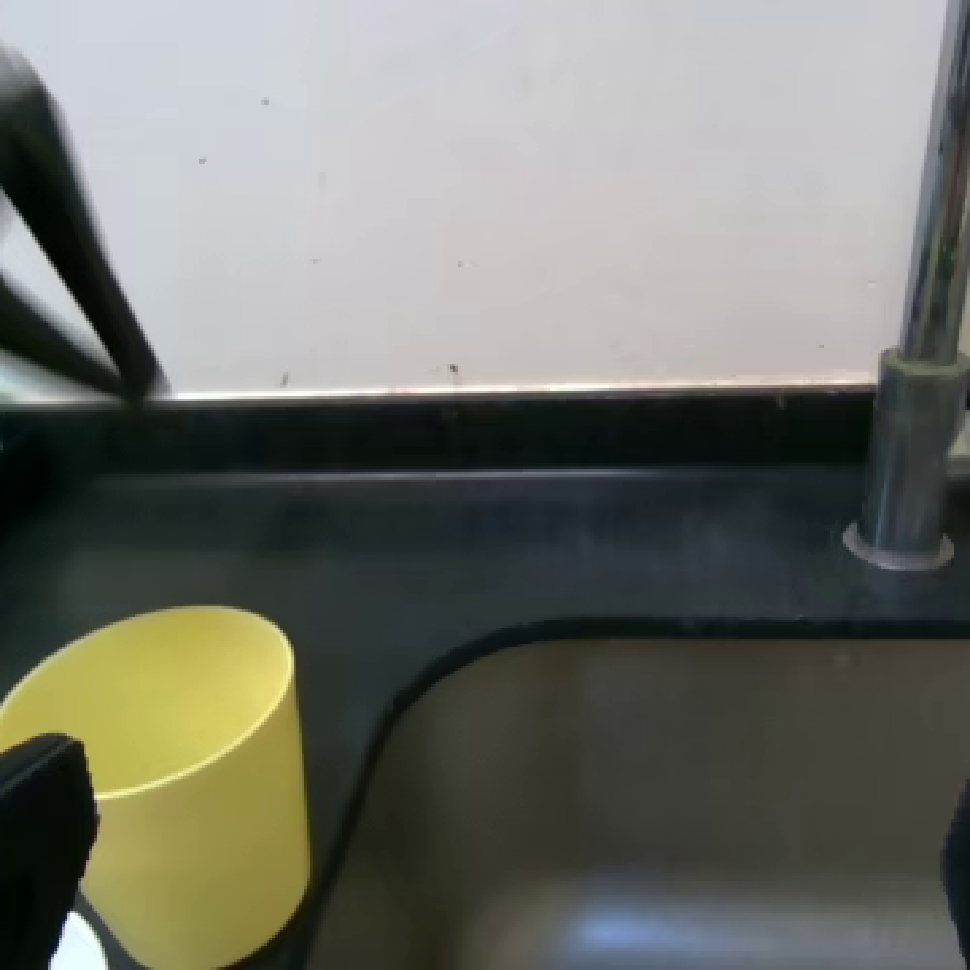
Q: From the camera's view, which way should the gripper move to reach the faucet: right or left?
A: Right.
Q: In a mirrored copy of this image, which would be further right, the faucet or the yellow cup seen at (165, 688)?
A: The yellow cup.
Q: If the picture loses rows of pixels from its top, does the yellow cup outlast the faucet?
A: Yes.
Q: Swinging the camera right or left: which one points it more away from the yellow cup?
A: Right.
